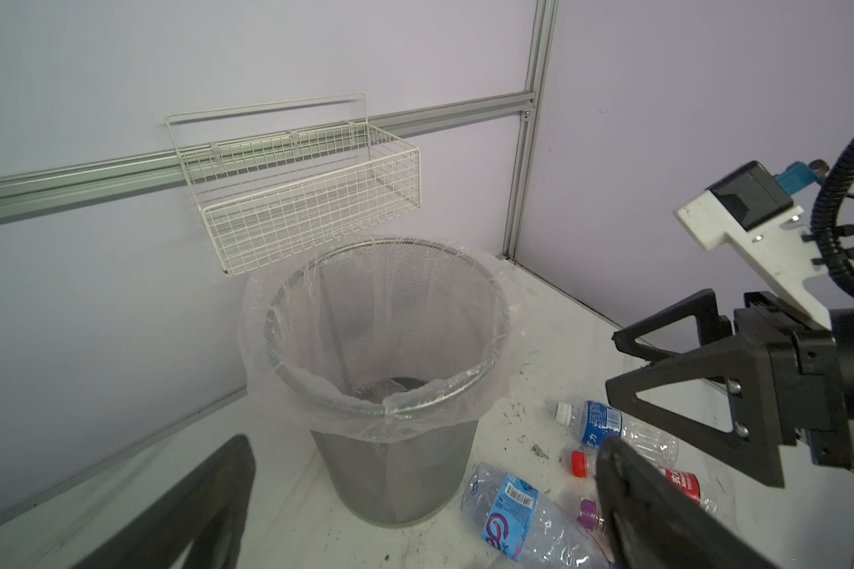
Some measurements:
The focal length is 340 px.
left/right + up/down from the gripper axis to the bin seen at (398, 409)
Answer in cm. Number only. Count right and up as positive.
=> (-2, -14)
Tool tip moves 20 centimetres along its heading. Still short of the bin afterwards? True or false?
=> false
